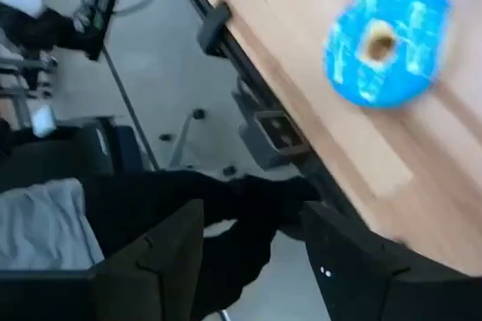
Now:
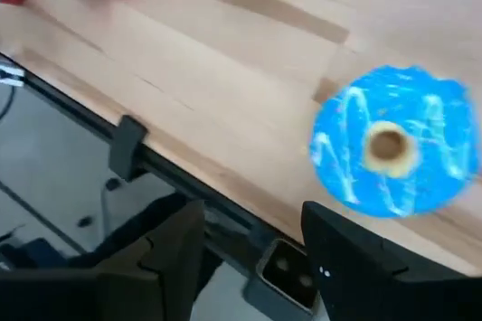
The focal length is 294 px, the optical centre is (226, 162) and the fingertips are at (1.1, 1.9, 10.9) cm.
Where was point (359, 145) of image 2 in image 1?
[357, 36]
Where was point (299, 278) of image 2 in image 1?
[281, 136]
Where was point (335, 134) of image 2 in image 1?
[343, 24]
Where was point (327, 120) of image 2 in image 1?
[343, 13]
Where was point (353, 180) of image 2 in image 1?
[343, 63]
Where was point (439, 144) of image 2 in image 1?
[409, 43]
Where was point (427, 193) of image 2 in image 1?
[390, 84]
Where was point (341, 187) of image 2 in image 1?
[334, 68]
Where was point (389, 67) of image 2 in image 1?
out of view
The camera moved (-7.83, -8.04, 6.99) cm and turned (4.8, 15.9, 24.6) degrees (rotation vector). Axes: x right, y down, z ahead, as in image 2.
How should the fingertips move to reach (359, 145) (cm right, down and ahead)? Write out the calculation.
Match in image 1: (357, 36)
Lens distortion: small
Without the rotation = (357, 36) rotated by (-4.8, -15.9, -24.6) degrees = (215, 47)
Disparity in x = 215 - 359 = -144 px
Pixels from centre = 215 - 226 = -11 px
Depth = (focal length × move right - pixels from centre × move ahead) / disparity = (294 × (-7.83) - (-11) × 6.99) / (-144) = (-2302.02 - (-76.89)) / (-144) = -2225.13 / (-144) = 15.5 cm
Right of the camera = (x - centre x) × depth / focal length = (359 - 226) × 15.5 / 294 = 7.0 cm
Down from the camera = (y - centre y) × depth / focal length = (145 - 162) × 15.5 / 294 = -0.9 cm
Offset = (right, down, depth) - fingertips = (7.0, -0.9, 15.5) - (1.1, 1.9, 10.9) = (5.9, -2.8, 4.6) cm
If I closed now, would that point be between the fingertips? no
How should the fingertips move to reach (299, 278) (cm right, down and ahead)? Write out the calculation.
Match in image 1: (281, 136)
Lens distortion: small
Without the rotation = (281, 136) rotated by (-4.8, -15.9, -24.6) degrees = (191, 157)
Disparity in y = 157 - 278 = -121 px
Pixels from centre = 157 - 162 = -5 px
Depth = (focal length × move down - pixels from centre × move ahead) / disparity = (294 × (-8.04) - (-5) × 6.99) / (-121) = (-2363.76 - (-34.95)) / (-121) = -2328.81 / (-121) = 19.2 cm
Right of the camera = (x - centre x) × depth / focal length = (299 - 226) × 19.2 / 294 = 4.8 cm
Down from the camera = (y - centre y) × depth / focal length = (278 - 162) × 19.2 / 294 = 7.6 cm
Offset = (right, down, depth) - fingertips = (4.8, 7.6, 19.2) - (1.1, 1.9, 10.9) = (3.7, 5.7, 8.3) cm
If I closed now, would that point be between the fingertips? no
